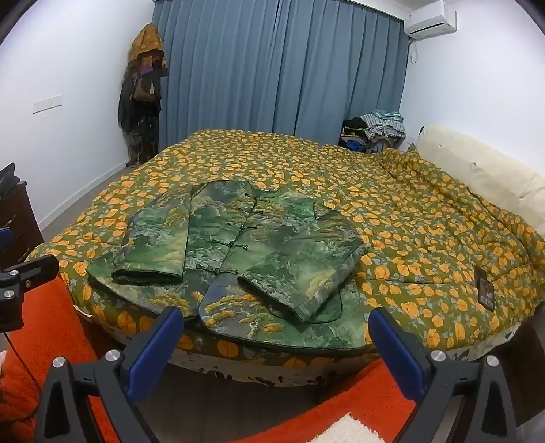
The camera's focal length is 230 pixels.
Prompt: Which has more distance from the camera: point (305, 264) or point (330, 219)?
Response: Point (330, 219)

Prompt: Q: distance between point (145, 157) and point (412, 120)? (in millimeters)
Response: 3138 mm

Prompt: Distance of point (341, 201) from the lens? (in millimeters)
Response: 877 mm

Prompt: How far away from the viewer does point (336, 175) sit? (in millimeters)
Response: 1195 mm

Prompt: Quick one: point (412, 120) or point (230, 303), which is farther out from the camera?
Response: Point (412, 120)

